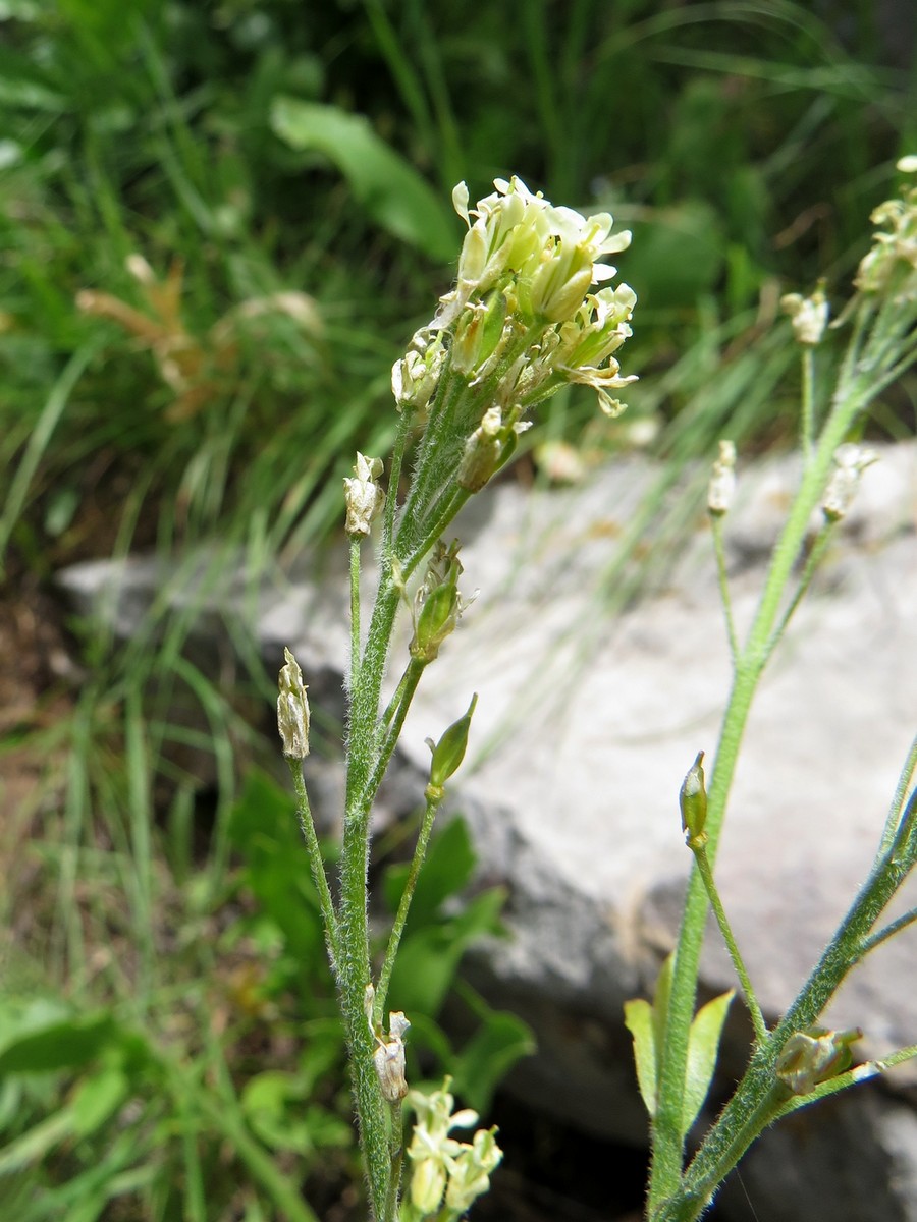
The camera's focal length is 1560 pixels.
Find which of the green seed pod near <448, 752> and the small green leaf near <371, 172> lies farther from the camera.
the small green leaf
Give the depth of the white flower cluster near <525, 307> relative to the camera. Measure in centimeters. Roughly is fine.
10 cm
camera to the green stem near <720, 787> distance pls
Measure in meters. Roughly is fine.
0.11 m
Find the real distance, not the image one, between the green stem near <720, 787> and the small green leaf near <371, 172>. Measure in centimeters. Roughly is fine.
21 cm
